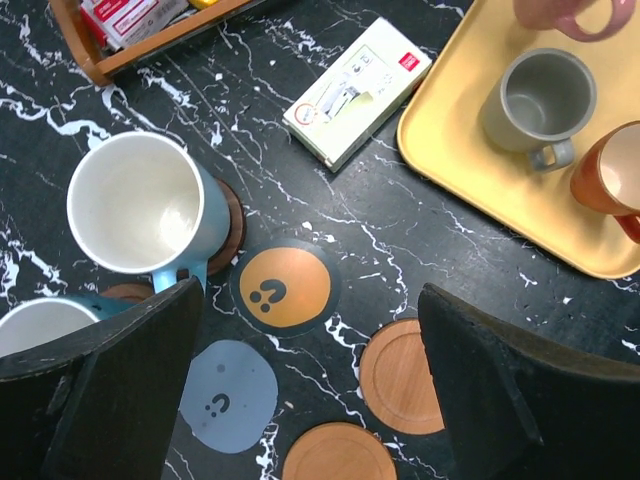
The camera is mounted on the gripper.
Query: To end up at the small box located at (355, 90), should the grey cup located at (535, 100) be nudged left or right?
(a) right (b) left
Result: (b) left
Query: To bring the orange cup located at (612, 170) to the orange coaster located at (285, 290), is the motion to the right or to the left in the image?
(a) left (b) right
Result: (a) left
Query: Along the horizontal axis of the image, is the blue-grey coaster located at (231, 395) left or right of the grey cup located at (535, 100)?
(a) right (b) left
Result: (b) left
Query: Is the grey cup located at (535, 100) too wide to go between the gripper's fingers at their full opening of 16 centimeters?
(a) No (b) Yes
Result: (a) No
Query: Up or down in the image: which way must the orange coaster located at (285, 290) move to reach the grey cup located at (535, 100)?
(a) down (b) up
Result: (b) up
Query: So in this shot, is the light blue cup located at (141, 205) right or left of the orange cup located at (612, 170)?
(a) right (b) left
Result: (b) left
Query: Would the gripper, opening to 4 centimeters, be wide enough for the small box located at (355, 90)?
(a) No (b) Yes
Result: (a) No
